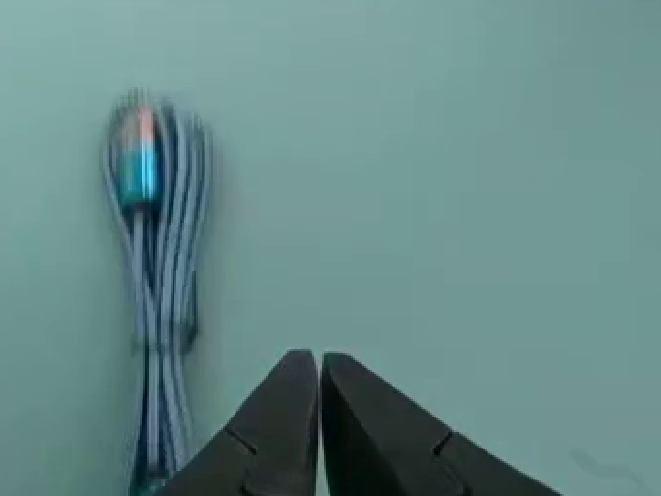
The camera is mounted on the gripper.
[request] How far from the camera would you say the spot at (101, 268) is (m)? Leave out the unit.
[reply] 0.220
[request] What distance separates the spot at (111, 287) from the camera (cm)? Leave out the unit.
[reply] 21.8
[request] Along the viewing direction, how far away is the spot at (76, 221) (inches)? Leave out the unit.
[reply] 8.8
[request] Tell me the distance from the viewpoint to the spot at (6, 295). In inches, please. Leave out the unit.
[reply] 8.2
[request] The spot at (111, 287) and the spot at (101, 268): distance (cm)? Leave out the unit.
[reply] 0.8
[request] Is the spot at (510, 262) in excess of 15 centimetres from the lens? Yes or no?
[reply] Yes.
